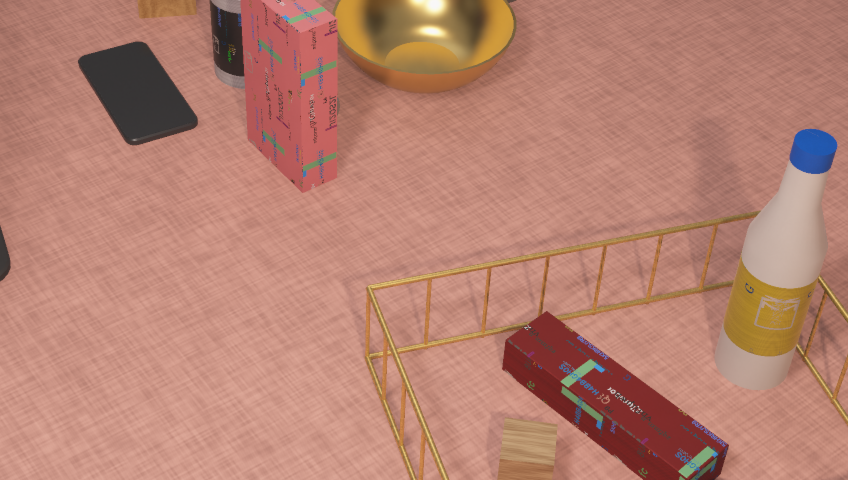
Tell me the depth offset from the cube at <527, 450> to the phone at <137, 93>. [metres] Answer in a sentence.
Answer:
The front-to-back separation from the cube at <527, 450> back to the phone at <137, 93> is 0.34 m.
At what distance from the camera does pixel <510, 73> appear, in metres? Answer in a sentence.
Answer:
Pixel <510, 73> lies at roughly 1.45 m from the camera.
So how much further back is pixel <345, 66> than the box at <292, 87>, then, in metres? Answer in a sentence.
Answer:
Depth-wise, pixel <345, 66> exceeds the box at <292, 87> by 0.21 m.
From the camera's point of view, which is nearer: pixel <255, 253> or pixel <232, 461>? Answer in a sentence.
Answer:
The nearer to the camera, of pixel <255, 253> and pixel <232, 461>, is pixel <232, 461>.
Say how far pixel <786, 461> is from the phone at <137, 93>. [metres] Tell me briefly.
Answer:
Straight-line distance, pixel <786, 461> to the phone at <137, 93>: 0.70 m.
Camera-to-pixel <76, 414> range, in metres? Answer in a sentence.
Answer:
The camera is separated from pixel <76, 414> by 1.10 m.
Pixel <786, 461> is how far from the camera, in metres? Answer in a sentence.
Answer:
From where the picture was taken, pixel <786, 461> is about 1.10 m away.
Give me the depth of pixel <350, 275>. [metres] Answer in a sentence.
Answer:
The camera is separated from pixel <350, 275> by 1.22 m.
